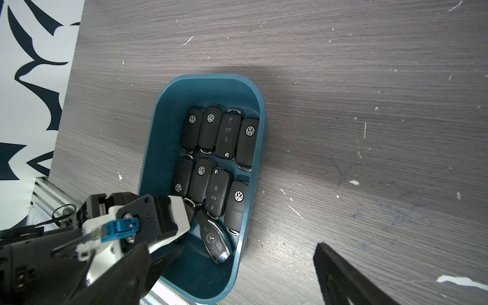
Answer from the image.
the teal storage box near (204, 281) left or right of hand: left
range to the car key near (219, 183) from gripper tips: 6.0 inches
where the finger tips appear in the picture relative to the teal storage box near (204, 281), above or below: above
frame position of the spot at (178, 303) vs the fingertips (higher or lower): lower
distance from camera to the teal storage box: 8.2 inches
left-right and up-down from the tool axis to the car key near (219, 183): 1.1 inches left, 2.3 inches down
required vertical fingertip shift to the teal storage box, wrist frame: 5.3 inches down
